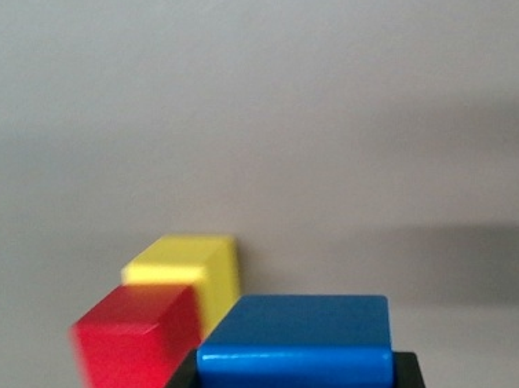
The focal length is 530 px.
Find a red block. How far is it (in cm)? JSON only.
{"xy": [136, 335], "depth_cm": 25.9}
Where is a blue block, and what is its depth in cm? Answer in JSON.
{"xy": [296, 369], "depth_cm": 13.2}
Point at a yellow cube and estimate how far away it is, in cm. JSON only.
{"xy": [201, 260], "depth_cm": 31.7}
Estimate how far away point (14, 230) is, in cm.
37.6
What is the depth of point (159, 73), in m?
0.32
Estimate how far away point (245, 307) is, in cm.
16.5
